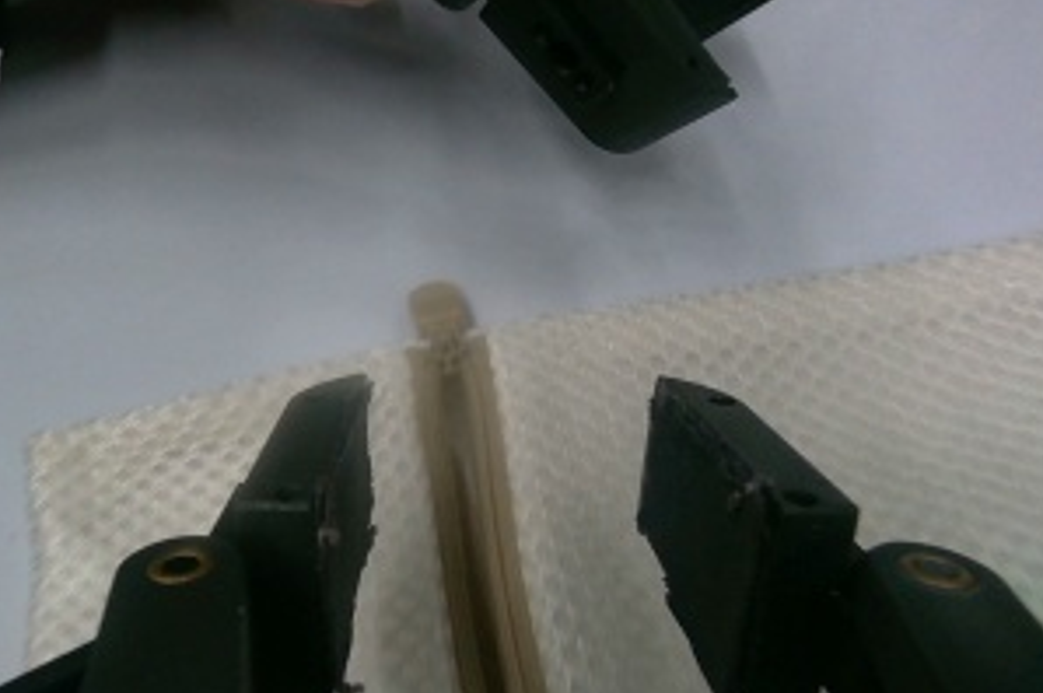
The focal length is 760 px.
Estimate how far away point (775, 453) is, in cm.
7.7
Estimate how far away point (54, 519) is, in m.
0.138
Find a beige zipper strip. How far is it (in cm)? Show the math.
Position in the image: (498, 663)
Edges: (441, 565), (517, 551)
Span in the image = sqrt((517 - 441)^2 + (565 - 551)^2) = 77 px
Physical span: about 1.3 cm
Depth = focal length * physical span / span in the image = 760 * 1.3 / 77 = 12.8 cm
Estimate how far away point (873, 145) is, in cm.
16.7
